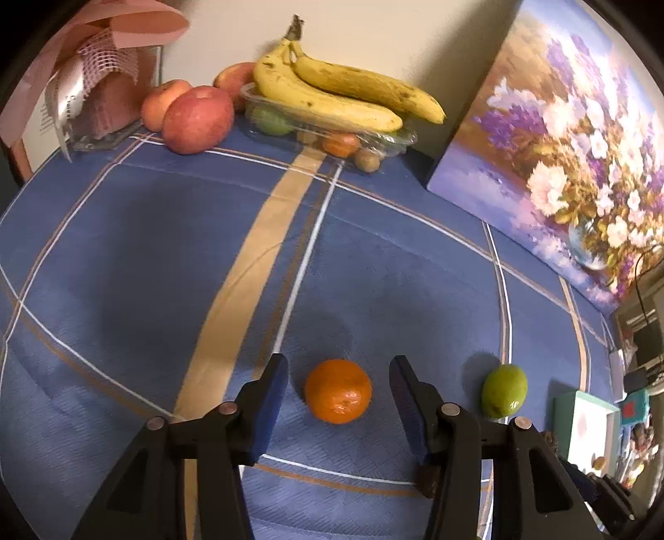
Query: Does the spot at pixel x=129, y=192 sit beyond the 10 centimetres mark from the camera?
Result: yes
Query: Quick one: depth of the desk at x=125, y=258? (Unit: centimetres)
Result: About 13.6 centimetres from the camera.
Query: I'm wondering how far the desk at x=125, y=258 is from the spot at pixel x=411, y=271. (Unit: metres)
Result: Estimated: 0.223 metres.
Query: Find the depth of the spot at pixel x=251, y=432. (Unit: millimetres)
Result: The depth is 68 millimetres.
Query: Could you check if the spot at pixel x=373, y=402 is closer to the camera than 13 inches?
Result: yes
